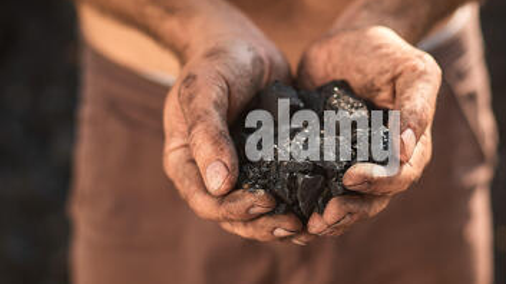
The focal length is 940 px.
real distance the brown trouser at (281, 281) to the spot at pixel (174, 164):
17.2 centimetres.
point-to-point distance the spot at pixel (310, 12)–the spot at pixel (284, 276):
23.1 centimetres.
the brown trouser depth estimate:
80.3 centimetres.
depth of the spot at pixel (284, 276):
80.1 centimetres.
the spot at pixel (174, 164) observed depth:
68.6 centimetres.
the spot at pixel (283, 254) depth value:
79.2 centimetres.
